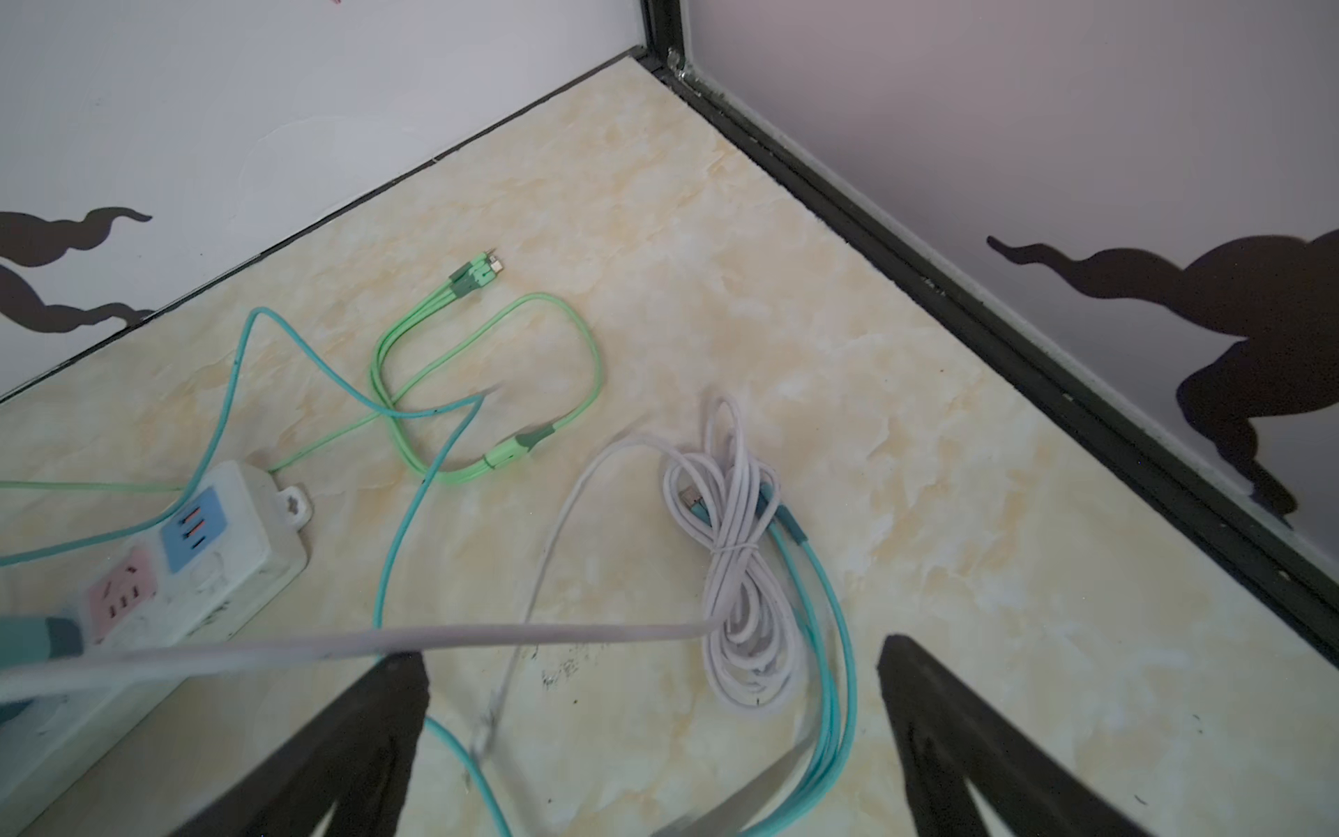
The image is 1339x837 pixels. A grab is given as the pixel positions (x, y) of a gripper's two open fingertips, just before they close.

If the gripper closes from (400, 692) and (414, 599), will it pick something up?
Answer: No

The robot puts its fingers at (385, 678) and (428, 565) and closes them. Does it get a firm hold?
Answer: No

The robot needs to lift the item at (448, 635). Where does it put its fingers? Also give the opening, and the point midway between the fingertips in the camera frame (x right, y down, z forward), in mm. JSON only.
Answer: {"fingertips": [[425, 677], [515, 593]], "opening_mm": 54, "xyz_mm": [-88, 109, 231]}

